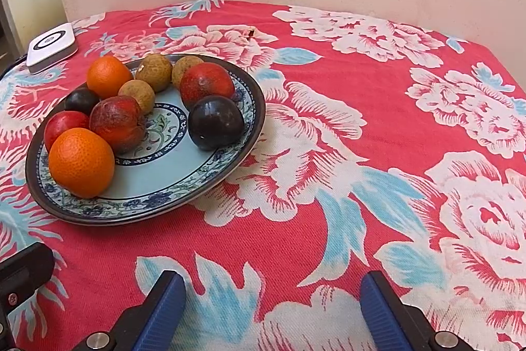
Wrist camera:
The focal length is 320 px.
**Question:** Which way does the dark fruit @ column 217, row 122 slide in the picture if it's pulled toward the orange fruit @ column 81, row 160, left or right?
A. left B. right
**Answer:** A

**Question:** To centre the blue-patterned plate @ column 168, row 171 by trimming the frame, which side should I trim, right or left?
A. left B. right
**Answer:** B

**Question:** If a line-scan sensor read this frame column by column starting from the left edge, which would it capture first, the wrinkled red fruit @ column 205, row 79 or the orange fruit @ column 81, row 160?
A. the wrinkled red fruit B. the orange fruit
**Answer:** B

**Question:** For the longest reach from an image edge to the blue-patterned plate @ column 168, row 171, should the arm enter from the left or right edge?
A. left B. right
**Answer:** B

